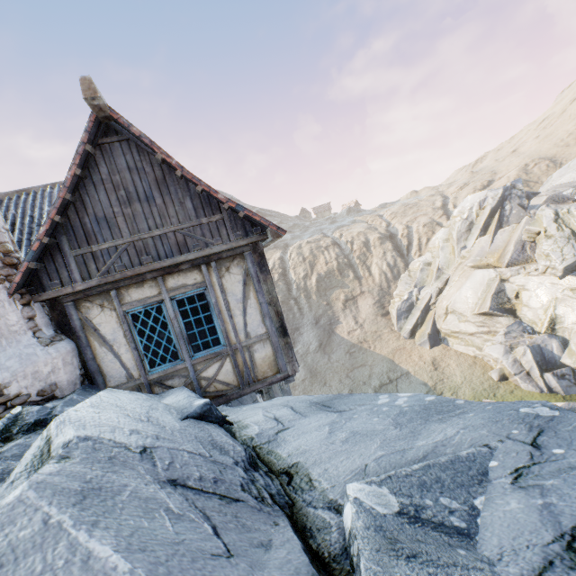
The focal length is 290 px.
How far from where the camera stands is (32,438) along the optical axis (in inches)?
139

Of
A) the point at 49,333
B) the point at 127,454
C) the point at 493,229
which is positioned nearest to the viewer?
the point at 127,454

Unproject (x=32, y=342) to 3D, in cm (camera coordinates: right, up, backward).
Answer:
(-420, -90, -474)

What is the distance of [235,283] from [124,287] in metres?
2.10

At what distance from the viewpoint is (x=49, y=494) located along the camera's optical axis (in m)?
1.96

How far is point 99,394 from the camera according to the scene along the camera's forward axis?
3.99 metres

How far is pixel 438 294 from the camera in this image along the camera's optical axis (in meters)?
27.3

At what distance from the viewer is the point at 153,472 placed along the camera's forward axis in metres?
2.57

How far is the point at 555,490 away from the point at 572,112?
68066mm

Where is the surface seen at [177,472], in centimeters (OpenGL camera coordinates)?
(-102, -170, -266)

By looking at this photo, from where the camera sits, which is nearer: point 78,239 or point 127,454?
point 127,454

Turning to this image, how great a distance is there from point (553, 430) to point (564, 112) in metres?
71.0

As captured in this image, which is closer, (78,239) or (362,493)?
(362,493)

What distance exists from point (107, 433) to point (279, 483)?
1880 millimetres

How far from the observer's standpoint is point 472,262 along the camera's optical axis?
25.6 metres

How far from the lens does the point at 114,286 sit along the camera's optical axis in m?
5.45

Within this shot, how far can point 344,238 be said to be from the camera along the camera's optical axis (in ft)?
156

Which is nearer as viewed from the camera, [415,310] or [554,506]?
[554,506]

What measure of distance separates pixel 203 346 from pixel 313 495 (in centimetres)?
372

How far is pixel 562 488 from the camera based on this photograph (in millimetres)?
2195

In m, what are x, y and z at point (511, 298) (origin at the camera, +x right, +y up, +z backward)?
(16.36, -0.76, -21.06)

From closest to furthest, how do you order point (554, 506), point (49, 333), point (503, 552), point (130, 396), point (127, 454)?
point (503, 552) → point (554, 506) → point (127, 454) → point (130, 396) → point (49, 333)

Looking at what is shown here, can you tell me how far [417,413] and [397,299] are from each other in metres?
28.7
